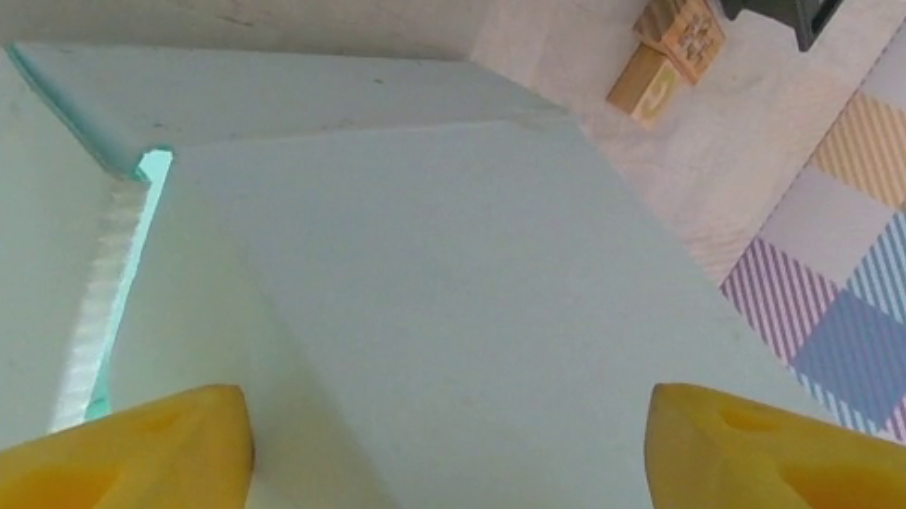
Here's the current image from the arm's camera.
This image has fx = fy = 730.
Current distance from fingertips to the box at (x=415, y=237)?
Answer: around 4.4 cm
